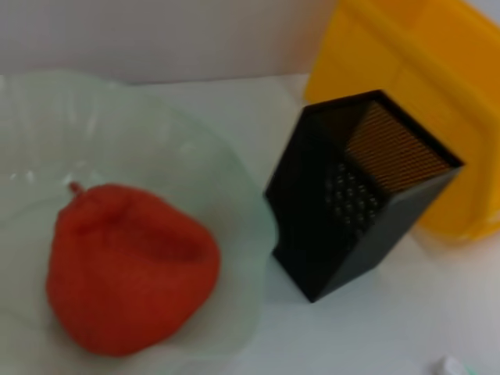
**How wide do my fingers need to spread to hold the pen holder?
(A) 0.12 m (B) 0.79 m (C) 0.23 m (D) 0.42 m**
(A)

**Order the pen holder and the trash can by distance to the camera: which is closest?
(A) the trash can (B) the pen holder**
(B)

